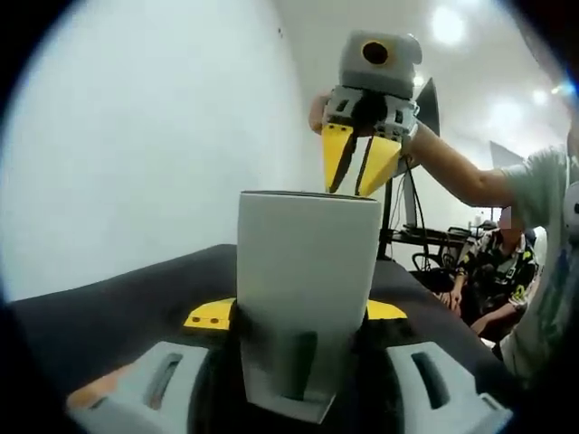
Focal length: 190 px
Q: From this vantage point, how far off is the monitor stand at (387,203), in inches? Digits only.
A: 33.3
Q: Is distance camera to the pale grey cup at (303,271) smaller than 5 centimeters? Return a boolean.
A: false
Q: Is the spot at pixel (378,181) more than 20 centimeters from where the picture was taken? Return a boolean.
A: false
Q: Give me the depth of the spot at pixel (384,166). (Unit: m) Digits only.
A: 0.111
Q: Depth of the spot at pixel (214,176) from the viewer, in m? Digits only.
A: 0.653
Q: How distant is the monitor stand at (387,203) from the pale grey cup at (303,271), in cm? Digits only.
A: 89.2
